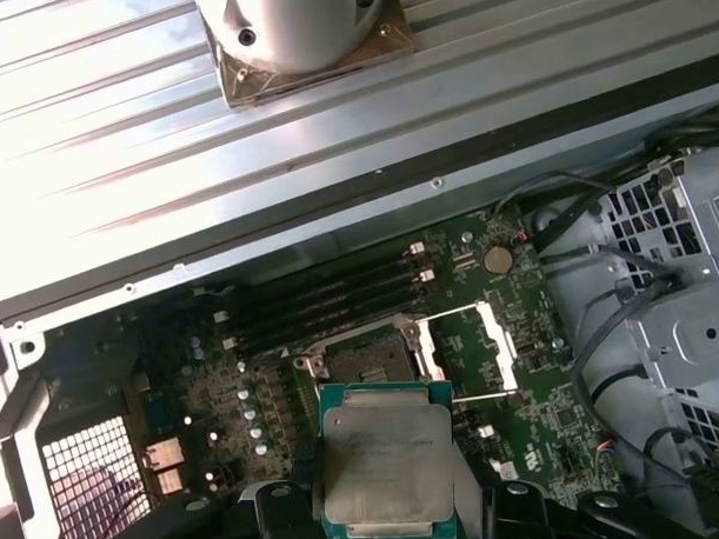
The 3D distance between the surface at (338, 170) and the surface at (605, 122) comes to 21.5 cm.
From the viewpoint, the surface at (338, 170) is farther than the surface at (418, 210) by approximately 9.0 cm.
The surface at (326, 48) is farther from the camera than the surface at (605, 122) by 15.9 cm.
The camera depth at the surface at (625, 254) is 33.5 cm.
Of the surface at (421, 98) and the surface at (685, 231), the lower depth value goes to the surface at (685, 231).
